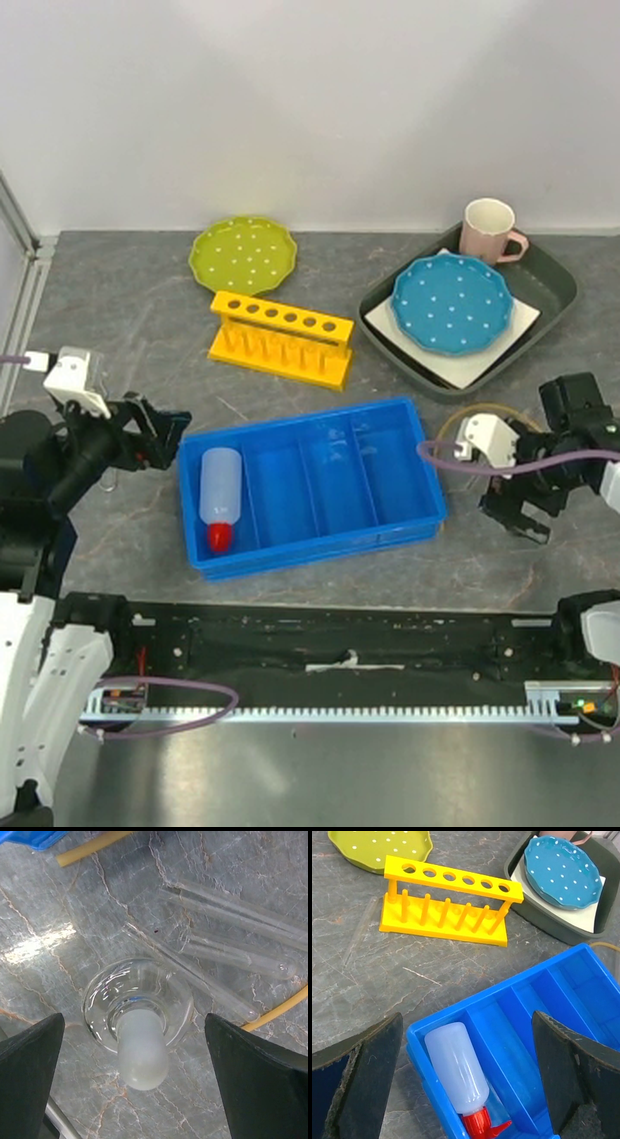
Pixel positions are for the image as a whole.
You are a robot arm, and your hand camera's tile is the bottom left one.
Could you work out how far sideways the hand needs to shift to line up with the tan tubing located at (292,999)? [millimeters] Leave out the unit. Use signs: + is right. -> 144
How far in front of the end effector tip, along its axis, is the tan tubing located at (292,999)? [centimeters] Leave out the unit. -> 5.5
